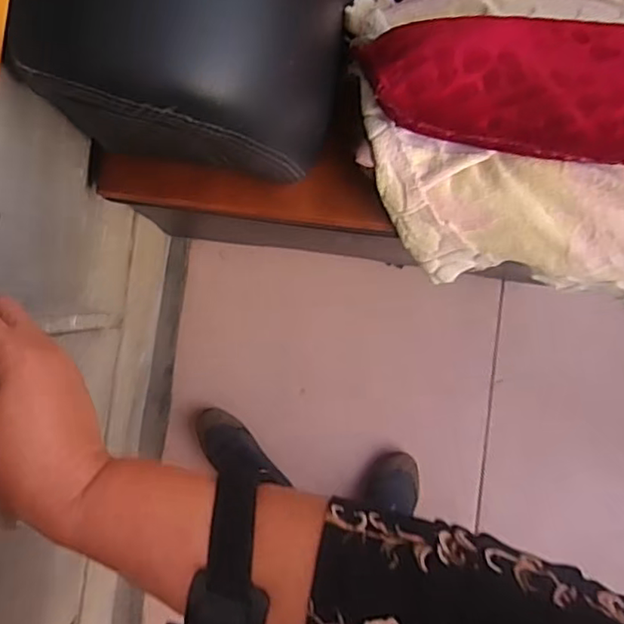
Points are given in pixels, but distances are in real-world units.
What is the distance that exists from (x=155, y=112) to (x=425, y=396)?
1019mm

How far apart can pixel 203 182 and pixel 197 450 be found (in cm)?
73.9

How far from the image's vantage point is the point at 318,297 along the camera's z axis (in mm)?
1247

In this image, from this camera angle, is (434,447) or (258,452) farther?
(434,447)

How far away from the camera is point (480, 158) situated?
1.948 ft

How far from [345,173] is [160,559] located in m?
0.44

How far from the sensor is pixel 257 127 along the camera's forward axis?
48.7 cm

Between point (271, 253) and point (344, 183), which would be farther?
point (271, 253)

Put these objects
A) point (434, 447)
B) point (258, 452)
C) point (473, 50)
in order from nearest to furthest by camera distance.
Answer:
point (473, 50), point (258, 452), point (434, 447)

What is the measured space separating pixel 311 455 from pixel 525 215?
778mm

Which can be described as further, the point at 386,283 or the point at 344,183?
the point at 386,283

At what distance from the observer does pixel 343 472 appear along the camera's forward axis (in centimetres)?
125.3

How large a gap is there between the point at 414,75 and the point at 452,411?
0.91 metres

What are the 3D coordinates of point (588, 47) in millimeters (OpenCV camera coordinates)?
(233, -228, 553)

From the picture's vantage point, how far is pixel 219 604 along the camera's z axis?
0.27 meters

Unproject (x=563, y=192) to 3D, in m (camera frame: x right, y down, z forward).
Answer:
(0.228, -0.113, 0.605)

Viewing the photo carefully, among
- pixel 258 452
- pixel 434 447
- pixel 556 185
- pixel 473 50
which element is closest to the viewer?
pixel 473 50

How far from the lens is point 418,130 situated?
55.4cm

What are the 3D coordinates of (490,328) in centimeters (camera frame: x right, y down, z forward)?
(35.1, 2.9, 131.6)

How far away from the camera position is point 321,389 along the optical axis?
125.6cm

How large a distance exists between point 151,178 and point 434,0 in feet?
1.10

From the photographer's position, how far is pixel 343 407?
1.26 metres

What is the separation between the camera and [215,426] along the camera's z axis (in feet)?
3.88
